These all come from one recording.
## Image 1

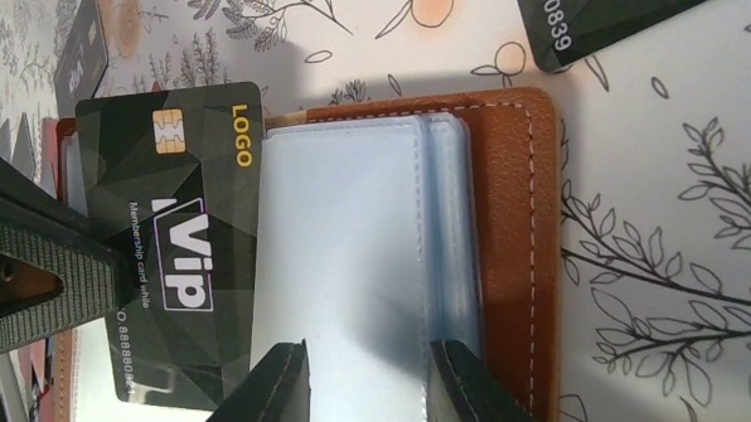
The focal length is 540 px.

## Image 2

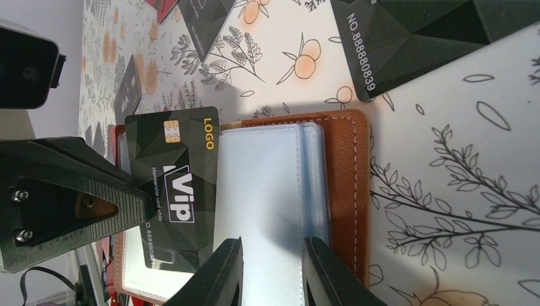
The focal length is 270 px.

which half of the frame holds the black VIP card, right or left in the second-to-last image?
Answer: left
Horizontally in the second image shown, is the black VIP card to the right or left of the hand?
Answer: left
